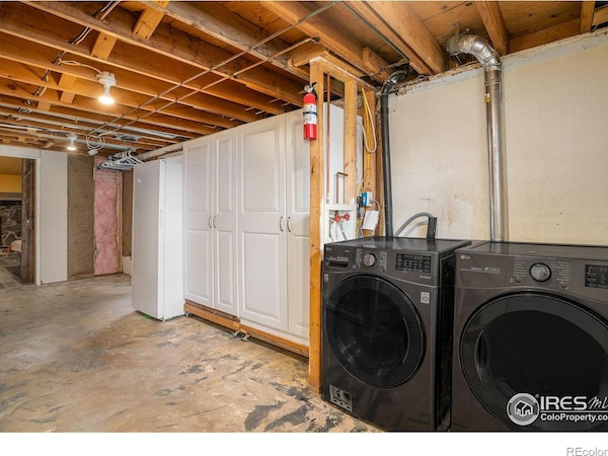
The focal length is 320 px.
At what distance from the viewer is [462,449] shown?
1.25m

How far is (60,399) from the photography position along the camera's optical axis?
191 centimetres

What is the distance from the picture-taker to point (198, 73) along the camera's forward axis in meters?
2.43

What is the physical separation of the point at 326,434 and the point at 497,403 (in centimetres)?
77

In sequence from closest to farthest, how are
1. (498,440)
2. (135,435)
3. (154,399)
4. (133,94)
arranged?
(498,440) < (135,435) < (154,399) < (133,94)

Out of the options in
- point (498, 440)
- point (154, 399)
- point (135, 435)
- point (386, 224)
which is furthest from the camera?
point (386, 224)

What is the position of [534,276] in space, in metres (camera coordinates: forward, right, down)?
(1.21, 0.89, 0.19)

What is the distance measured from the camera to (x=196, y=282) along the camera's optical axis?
133 inches

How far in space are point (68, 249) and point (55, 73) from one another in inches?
144

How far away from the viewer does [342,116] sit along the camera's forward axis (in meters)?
2.23

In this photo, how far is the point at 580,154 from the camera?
5.57 feet

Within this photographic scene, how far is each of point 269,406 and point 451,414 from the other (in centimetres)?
98

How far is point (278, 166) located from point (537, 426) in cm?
213

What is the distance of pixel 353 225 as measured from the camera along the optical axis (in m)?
2.23

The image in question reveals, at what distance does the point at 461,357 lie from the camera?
1.37 m

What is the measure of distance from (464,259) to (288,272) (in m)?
1.40

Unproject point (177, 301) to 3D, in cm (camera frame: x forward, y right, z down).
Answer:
(345, -137, 80)

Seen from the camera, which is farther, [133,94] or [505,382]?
[133,94]

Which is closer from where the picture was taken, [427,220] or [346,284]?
[346,284]

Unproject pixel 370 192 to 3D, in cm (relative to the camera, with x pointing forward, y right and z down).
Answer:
(231, 49, -26)

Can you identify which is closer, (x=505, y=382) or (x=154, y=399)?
(x=505, y=382)

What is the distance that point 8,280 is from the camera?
5229 millimetres

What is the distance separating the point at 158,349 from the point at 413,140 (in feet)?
8.55
